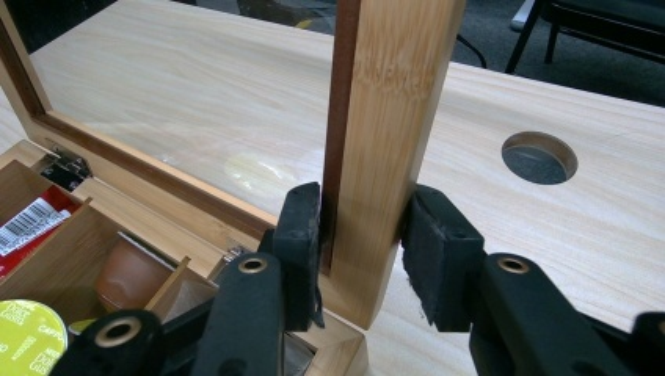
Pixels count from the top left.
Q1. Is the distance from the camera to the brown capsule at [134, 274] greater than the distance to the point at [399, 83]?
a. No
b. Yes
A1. b.

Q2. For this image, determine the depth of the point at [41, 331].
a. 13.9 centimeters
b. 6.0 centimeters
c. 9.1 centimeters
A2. a.

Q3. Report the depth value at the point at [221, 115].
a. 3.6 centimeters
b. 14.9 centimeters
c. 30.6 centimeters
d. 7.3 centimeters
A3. c.

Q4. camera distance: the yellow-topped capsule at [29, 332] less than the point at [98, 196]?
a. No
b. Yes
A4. b.

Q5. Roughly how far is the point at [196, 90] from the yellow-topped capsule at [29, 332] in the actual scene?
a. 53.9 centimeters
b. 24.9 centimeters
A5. b.

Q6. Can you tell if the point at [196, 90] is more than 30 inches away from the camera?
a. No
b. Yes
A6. a.

